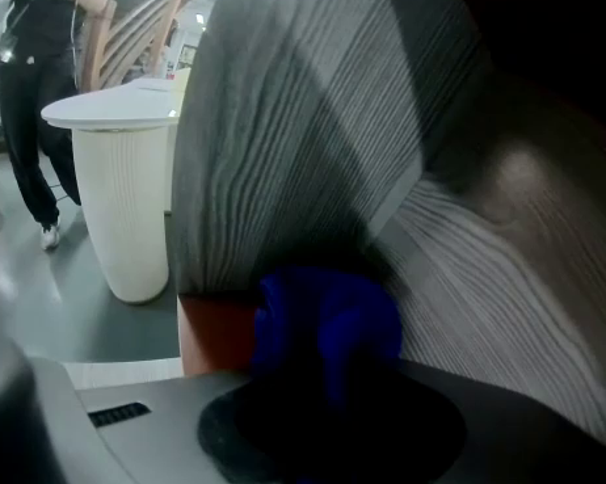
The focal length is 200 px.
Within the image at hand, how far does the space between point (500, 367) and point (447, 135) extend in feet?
0.45

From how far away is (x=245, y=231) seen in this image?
101 mm

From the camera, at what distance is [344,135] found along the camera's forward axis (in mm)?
83

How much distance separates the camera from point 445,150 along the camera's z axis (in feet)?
0.31

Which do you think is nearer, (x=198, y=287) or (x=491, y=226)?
(x=491, y=226)

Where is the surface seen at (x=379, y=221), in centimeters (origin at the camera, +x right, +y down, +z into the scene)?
(5.2, -1.5, 12.8)

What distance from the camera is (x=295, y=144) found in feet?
0.26

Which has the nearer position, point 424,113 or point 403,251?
point 424,113

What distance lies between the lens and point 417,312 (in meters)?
0.11

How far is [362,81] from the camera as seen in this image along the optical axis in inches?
2.69

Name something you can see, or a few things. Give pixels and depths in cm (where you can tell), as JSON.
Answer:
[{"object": "crumpled blue cloth", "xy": [319, 323], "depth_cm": 10.8}, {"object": "person", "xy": [36, 71]}, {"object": "white pedestal table", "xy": [116, 177]}]

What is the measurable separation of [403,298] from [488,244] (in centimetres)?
6.3

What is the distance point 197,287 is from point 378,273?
12.4 cm

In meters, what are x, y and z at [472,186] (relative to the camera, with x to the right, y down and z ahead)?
(0.089, -0.032, 0.081)

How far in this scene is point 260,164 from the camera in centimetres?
8.0

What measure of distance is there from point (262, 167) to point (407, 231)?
95 millimetres

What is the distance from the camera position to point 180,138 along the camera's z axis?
0.08m
